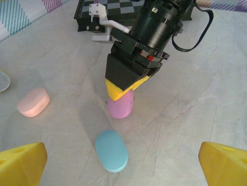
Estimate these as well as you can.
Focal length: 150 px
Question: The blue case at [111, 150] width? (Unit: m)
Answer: roughly 0.040 m

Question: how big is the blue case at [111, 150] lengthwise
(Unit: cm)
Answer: Looks like 6.1 cm.

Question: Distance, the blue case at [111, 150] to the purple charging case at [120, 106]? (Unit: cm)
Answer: Straight line: 7.0 cm.

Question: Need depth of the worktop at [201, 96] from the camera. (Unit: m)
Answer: I'd estimate 0.286 m.

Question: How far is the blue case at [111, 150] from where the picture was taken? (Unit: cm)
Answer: Roughly 21.2 cm from the viewpoint.

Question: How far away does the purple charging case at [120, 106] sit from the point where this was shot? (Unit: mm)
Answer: Estimated at 249 mm.

